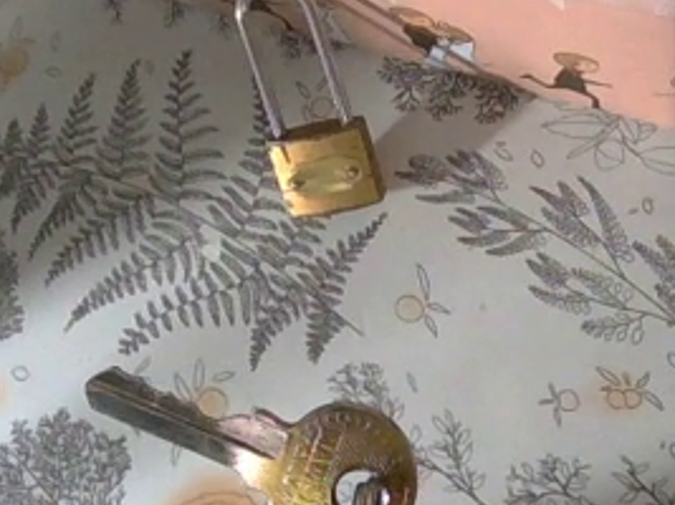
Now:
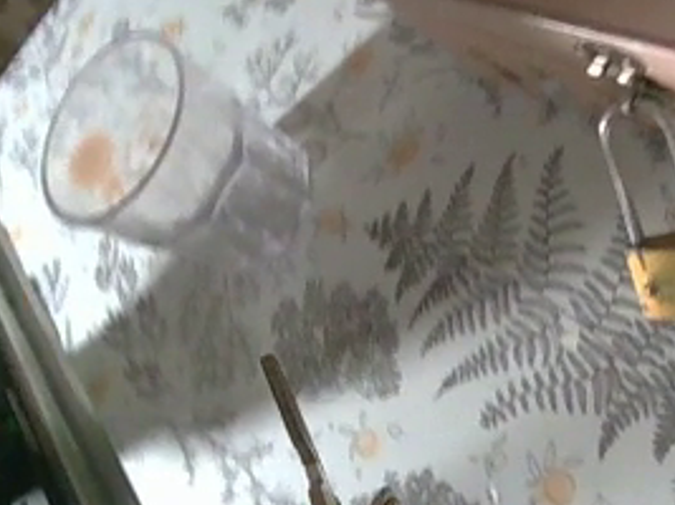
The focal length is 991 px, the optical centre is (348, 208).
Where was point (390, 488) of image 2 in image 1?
[20, 439]
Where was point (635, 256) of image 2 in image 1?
[278, 149]
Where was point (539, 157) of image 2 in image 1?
[167, 61]
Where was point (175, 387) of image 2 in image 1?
out of view
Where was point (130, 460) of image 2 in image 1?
out of view
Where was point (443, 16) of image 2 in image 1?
out of view
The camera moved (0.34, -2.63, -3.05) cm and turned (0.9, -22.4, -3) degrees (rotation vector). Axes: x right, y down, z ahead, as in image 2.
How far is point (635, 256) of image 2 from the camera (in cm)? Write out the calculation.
Same point in image 1: (278, 149)
Lens distortion: small
Without the rotation = (278, 149) rotated by (-0.9, 22.4, 3) degrees = (680, 169)
Shift in y = 169 - 256 = -87 px
Pixels from centre = 169 - 208 = -39 px
Depth = (focal length * move down - pixels from centre * move ahead) / shift = (991 * (-2.63) - (-39) * (-3.05)) / (-87) = (-2606.33 - 118.95) / (-87) = -2725.28 / (-87) = 31.3 cm
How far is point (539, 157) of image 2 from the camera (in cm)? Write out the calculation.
Same point in image 1: (167, 61)
Lens distortion: small
Without the rotation = (167, 61) rotated by (-0.9, 22.4, 3) degrees = (567, 77)
Shift in y = 77 - 157 = -80 px
Pixels from centre = 77 - 208 = -131 px
Depth = (focal length * move down - pixels from centre * move ahead) / shift = (991 * (-2.63) - (-131) * (-3.05)) / (-80) = (-2606.33 - 399.55) / (-80) = -3005.88 / (-80) = 37.6 cm
